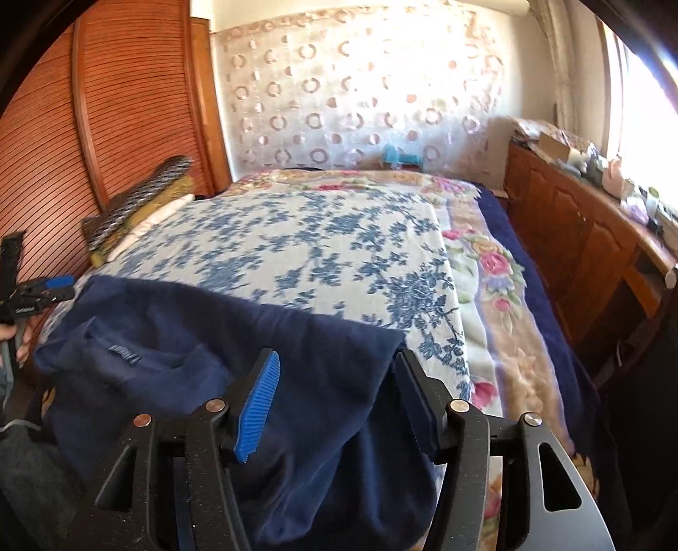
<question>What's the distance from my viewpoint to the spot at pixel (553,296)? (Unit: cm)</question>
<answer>106.5 cm</answer>
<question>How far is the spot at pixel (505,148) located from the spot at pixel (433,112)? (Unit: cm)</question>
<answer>62.8 cm</answer>
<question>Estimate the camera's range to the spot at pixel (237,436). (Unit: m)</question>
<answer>0.063 m</answer>
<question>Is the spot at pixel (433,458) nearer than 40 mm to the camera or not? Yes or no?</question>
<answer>No</answer>
